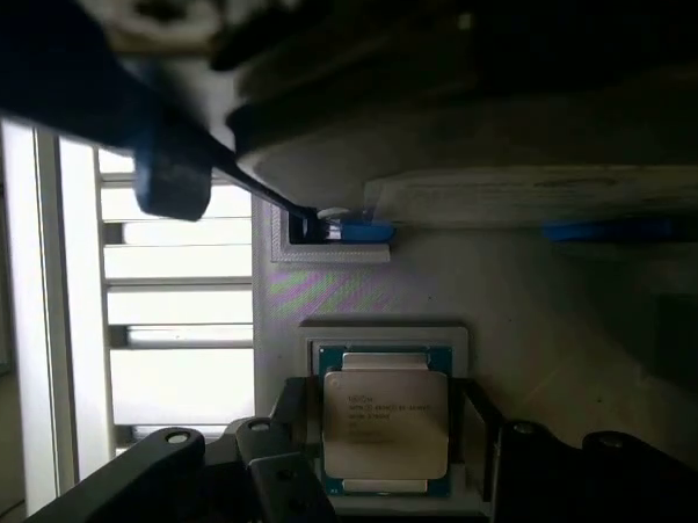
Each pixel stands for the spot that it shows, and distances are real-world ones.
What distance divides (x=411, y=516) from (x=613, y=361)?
0.090 metres

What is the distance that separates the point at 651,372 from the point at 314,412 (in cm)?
12.0

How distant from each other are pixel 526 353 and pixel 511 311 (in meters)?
0.016

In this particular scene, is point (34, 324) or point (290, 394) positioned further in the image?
point (34, 324)

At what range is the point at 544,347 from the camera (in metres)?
0.163

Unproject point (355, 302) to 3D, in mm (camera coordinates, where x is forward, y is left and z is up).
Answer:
(164, -2, -15)

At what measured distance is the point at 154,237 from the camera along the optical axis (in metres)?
0.173

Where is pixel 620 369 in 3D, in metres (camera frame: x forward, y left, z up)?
(0.162, -0.097, -0.038)

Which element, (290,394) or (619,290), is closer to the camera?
(290,394)

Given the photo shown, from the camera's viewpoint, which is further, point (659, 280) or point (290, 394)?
point (659, 280)

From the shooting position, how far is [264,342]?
0.166 meters

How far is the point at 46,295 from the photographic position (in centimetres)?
17.3

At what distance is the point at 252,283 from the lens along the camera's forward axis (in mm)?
166

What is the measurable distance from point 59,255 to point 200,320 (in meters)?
0.062

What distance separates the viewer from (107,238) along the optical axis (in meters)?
0.175

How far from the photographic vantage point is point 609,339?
0.532 feet

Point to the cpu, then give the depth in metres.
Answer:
[385,423], 0.150 metres

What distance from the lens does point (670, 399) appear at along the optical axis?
0.532 feet

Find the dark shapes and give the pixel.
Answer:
[436, 82]
